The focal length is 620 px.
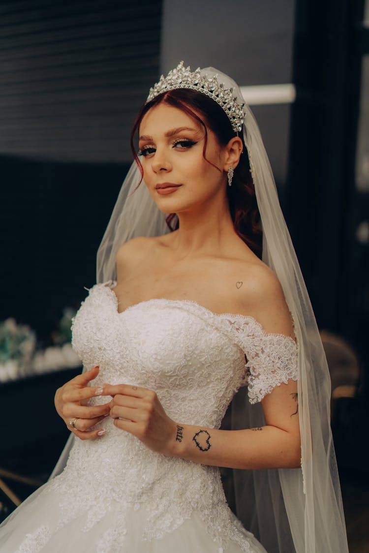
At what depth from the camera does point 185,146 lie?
173 cm

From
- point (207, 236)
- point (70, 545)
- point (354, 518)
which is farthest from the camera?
point (354, 518)

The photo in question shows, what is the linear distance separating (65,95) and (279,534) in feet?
13.2

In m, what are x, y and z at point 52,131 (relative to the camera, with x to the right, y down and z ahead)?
(-1.07, -1.18, 5.02)

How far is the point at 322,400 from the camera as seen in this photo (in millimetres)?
1722

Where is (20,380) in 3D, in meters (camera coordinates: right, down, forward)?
(-1.05, 0.67, 3.98)

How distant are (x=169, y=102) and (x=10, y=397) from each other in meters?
2.70

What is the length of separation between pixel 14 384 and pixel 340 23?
3.31 meters

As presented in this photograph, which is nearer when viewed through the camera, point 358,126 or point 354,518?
point 354,518

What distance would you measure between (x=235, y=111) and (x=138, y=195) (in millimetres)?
504

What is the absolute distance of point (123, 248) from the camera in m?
2.14

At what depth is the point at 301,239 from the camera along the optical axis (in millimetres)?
4102

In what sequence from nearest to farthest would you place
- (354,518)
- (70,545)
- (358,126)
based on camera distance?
1. (70,545)
2. (354,518)
3. (358,126)

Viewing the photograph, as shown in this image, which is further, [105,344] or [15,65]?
[15,65]

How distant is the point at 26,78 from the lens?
4.96m

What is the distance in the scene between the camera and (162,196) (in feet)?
5.76

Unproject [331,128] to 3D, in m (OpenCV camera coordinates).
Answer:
(1.05, -1.06, 4.42)

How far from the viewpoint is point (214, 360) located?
5.51ft

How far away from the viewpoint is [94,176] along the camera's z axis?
507cm

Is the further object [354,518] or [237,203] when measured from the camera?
[354,518]

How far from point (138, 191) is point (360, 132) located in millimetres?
2928

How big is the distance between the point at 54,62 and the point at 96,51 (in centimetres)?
36

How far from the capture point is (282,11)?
3.73 meters
